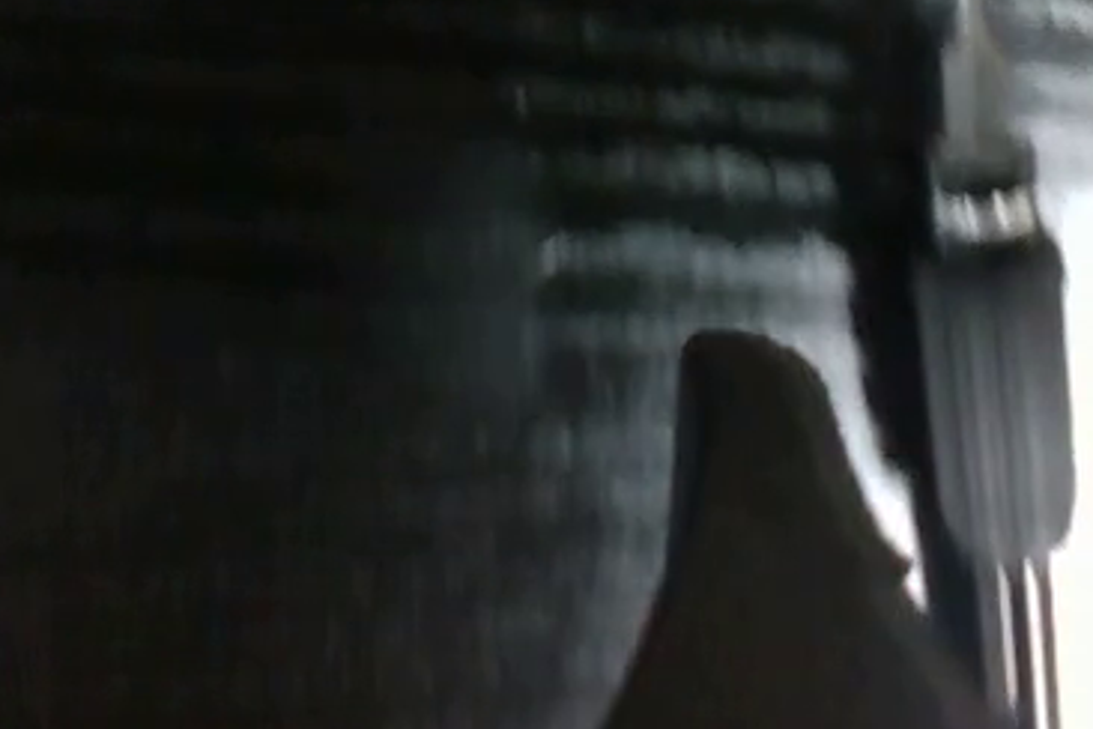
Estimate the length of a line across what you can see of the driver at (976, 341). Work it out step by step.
Real size: about 1.0 cm
Endpoints: (917, 345), (1063, 337)
Size in pixels = sqrt((1063 - 917)^2 + (345 - 337)^2) = 146 px
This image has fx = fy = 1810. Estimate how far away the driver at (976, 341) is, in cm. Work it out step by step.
Depth = focal length * real size / size in pixels = 1810 * 1.0 / 146 = 12.4 cm
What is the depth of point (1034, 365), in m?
0.135
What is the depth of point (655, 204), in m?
0.134
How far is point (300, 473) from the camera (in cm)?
13.3
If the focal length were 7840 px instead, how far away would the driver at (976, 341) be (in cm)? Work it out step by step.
Depth = focal length * real size / size in pixels = 7840 * 1.0 / 146 = 53.7 cm
